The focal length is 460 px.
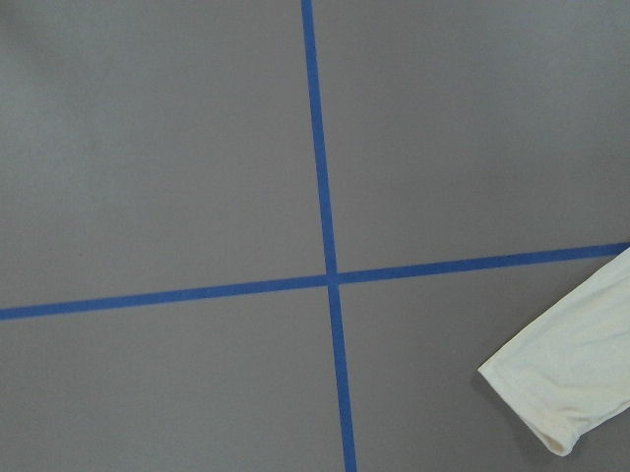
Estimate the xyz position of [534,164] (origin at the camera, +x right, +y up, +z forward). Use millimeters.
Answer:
(193, 66, 404)

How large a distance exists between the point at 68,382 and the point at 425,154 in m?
0.376

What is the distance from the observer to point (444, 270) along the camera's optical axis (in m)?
0.398

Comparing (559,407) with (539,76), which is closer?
(559,407)

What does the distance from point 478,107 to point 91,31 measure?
374 millimetres

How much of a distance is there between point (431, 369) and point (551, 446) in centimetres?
11.0

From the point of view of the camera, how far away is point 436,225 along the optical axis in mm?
403

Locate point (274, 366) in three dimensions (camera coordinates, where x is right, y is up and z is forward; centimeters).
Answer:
(-3.6, -11.1, 39.6)

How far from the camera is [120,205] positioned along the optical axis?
1.375ft

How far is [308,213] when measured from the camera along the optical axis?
41.0 cm

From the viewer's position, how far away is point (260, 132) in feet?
1.380

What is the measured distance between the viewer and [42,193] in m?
0.424

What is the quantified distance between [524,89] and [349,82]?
157 millimetres

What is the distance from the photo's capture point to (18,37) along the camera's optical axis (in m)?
0.443

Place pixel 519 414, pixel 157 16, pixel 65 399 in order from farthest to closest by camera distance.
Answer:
pixel 157 16 > pixel 65 399 > pixel 519 414

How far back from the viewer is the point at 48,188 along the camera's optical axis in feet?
1.392

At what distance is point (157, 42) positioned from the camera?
0.435 m

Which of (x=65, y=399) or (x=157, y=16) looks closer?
(x=65, y=399)

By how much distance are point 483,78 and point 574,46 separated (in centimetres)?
8.8

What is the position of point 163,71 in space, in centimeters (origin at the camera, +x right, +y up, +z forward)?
(-14.3, 15.8, 43.2)

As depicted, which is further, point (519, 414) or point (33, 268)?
point (33, 268)

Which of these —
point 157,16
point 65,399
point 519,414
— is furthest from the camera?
point 157,16
